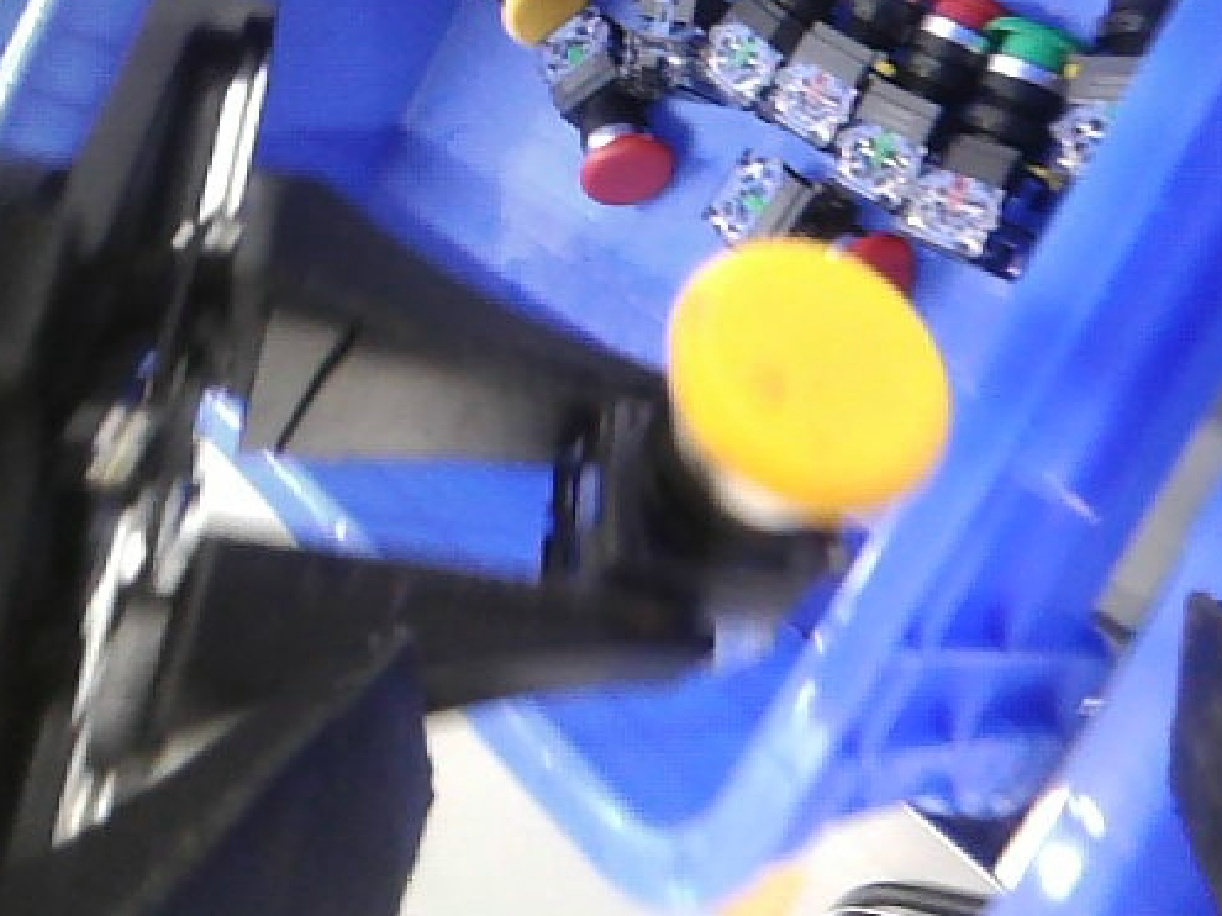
the red button at x=630, y=169 width across (meters) = 0.027
the red button at x=630, y=169 depth (meters) = 0.475
width of the yellow button at x=808, y=376 in scene (meters) = 0.036
the yellow button at x=808, y=376 distance from viewpoint (meters) = 0.142
the red button at x=630, y=169 length (meters) = 0.037
